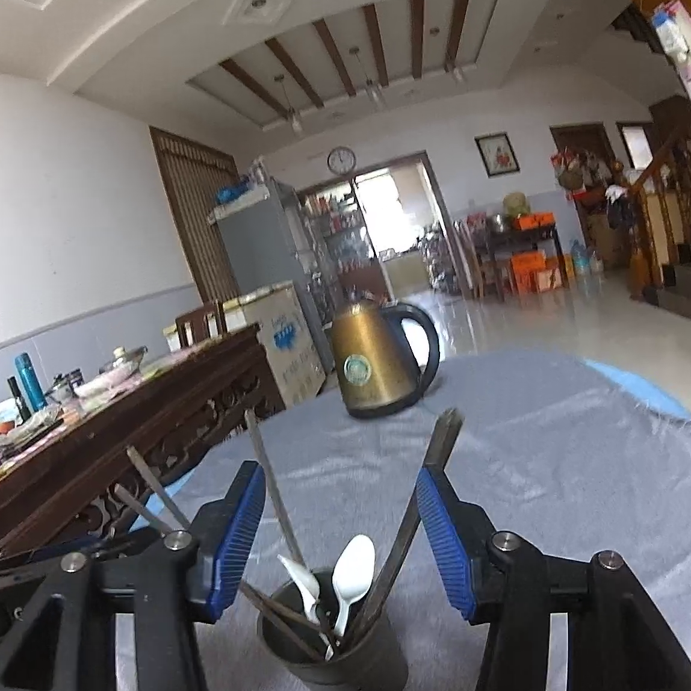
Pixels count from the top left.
To fit around the brass kettle at column 379, row 375, the fingers should spread 7 inches.
When the spoon at column 353, row 576 and the brass kettle at column 379, row 375 are compared by camera distance, the farther is the brass kettle.
